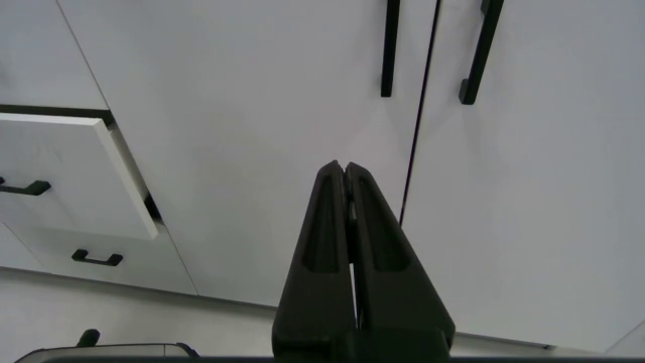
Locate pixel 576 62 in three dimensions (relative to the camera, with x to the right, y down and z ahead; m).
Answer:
(0.241, -0.112, 0.305)

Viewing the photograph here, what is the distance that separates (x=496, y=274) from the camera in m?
0.504

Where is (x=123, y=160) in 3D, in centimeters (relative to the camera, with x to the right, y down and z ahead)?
(-28.8, -3.1, 48.1)

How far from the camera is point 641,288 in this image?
0.474m

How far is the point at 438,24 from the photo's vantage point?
304 millimetres

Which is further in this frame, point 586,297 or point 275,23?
point 586,297

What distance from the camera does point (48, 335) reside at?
2.450 feet

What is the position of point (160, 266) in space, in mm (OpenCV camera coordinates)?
(-315, 168, 648)

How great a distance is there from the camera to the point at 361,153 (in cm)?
40.4

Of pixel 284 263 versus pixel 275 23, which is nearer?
pixel 275 23

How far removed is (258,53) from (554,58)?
0.288 metres

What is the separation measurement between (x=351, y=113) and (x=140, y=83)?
252 millimetres

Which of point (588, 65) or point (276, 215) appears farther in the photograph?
point (276, 215)

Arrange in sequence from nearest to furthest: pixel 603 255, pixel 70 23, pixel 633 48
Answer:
1. pixel 633 48
2. pixel 70 23
3. pixel 603 255

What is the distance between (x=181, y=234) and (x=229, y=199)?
14.3 cm

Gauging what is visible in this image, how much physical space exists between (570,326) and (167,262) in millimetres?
731

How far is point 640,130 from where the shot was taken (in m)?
0.336

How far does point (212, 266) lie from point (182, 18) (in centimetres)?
43.6

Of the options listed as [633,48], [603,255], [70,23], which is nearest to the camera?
[633,48]

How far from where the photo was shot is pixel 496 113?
0.347 metres

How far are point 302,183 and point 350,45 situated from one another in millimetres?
191

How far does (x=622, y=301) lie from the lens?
0.499 meters

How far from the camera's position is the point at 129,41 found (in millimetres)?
357
